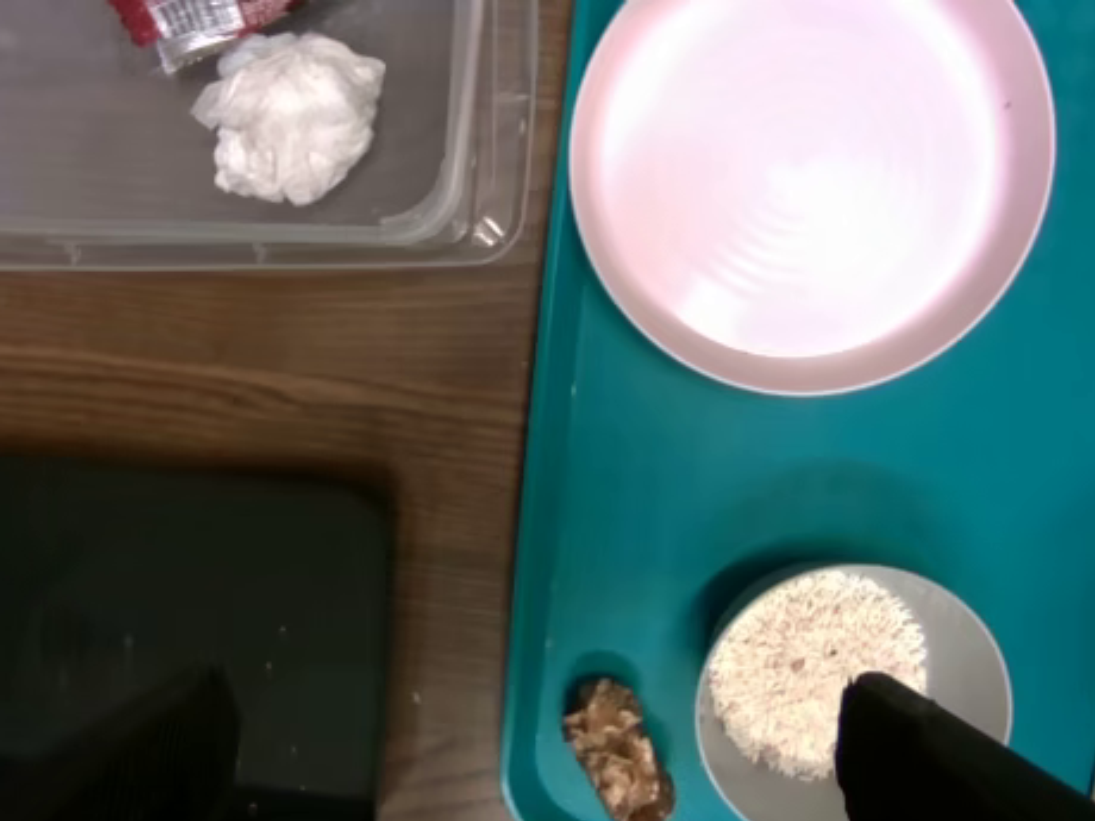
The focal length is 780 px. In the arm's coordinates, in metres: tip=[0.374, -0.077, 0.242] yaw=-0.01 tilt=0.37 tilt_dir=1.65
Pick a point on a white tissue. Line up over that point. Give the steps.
White tissue: pixel (291, 98)
Spot straight below the gripper: (557, 462)
Error right in the picture ~ -0.102 m
Error up in the picture ~ 0.143 m
Picture right, in the arm's axes = (cos(yaw), sin(yaw)) = (cos(-0.01), sin(-0.01)) = (1.000, -0.010)
Picture up, in the arm's axes = (-sin(yaw), cos(yaw)) = (0.010, 1.000)
Move = error right * picture right + error up * picture up = -0.102 * (1.000, -0.010) + 0.143 * (0.010, 1.000) = (-0.101, 0.144) m
Goal = tip + move = (0.374, -0.077) + (-0.101, 0.144) = (0.273, 0.067) m
Distance to move = sqrt((-0.101)**2 + 0.144**2) = 0.176 m
Lined up already (within 0.02 m)? 0.176 >= 0.02, so no
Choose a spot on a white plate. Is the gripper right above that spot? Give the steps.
White plate: pixel (815, 134)
Spot straight below the gripper: (557, 462)
Error right in the picture ~ 0.105 m
Error up in the picture ~ 0.138 m
Picture right, in the arm's axes = (cos(yaw), sin(yaw)) = (cos(-0.01), sin(-0.01)) = (1.000, -0.010)
Picture up, in the arm's axes = (-sin(yaw), cos(yaw)) = (0.010, 1.000)
Move = error right * picture right + error up * picture up = 0.105 * (1.000, -0.010) + 0.138 * (0.010, 1.000) = (0.106, 0.137) m
Goal = tip + move = (0.374, -0.077) + (0.106, 0.137) = (0.480, 0.060) m
Distance to move = sqrt(0.106**2 + 0.137**2) = 0.173 m
Lined up (within 0.02 m)? 0.173 >= 0.02, so no
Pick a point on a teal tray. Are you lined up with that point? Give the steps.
Teal tray: pixel (974, 474)
Spot straight below the gripper: (557, 462)
Error right in the picture ~ 0.179 m
Error up in the picture ~ -0.003 m
Picture right, in the arm's axes = (cos(yaw), sin(yaw)) = (cos(-0.01), sin(-0.01)) = (1.000, -0.010)
Picture up, in the arm's axes = (-sin(yaw), cos(yaw)) = (0.010, 1.000)
Move = error right * picture right + error up * picture up = 0.179 * (1.000, -0.010) + (-0.003) * (0.010, 1.000) = (0.179, -0.005) m
Goal = tip + move = (0.374, -0.077) + (0.179, -0.005) = (0.553, -0.082) m
Distance to move = sqrt(0.179**2 + (-0.005)**2) = 0.179 m
Lined up (within 0.02 m)? 0.179 >= 0.02, so no
